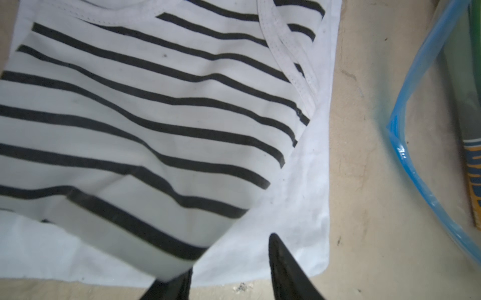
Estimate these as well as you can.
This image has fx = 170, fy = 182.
* **range to the white cloth at (299, 208) from gripper tips:** 6.9 cm
